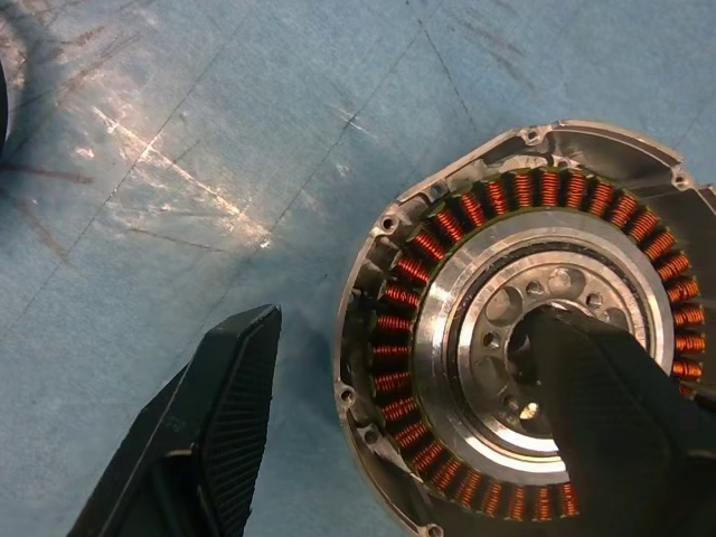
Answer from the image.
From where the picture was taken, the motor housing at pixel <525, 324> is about 9.7 centimetres away.
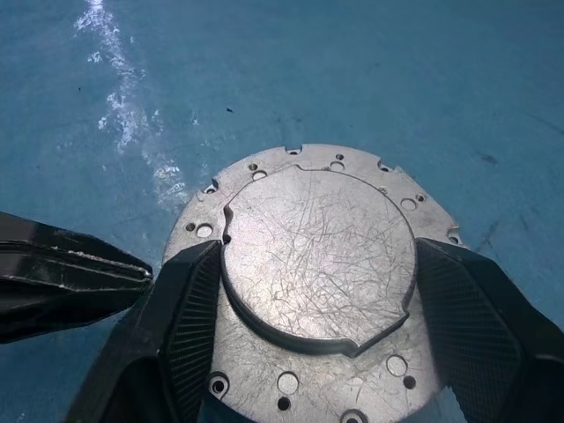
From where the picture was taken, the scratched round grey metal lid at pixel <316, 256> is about 9.8 centimetres away.
